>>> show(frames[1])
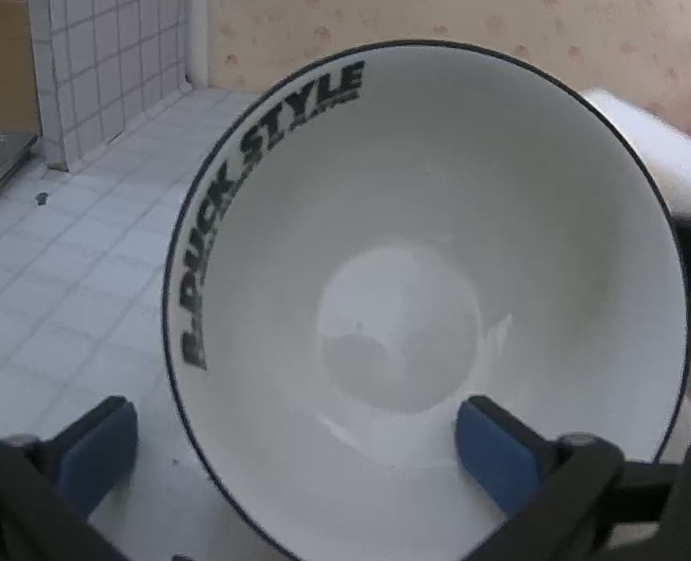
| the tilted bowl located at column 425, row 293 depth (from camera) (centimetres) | 15.9 |
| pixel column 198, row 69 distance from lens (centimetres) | 38.0 |
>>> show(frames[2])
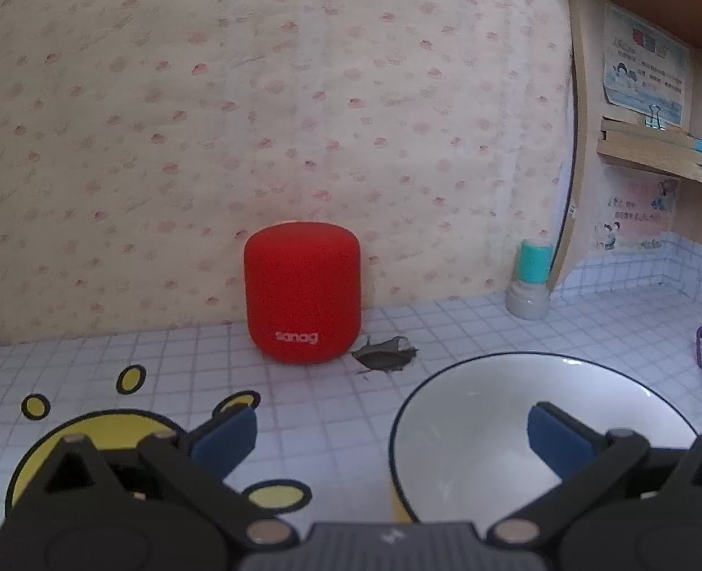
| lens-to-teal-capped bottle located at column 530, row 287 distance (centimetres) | 32.9 |
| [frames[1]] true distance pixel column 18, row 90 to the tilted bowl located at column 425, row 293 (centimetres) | 26.8 |
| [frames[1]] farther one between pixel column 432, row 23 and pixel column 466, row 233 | pixel column 432, row 23 |
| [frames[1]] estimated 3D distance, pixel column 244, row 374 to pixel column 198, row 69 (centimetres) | 31.1 |
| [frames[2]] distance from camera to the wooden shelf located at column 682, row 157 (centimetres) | 22.8 |
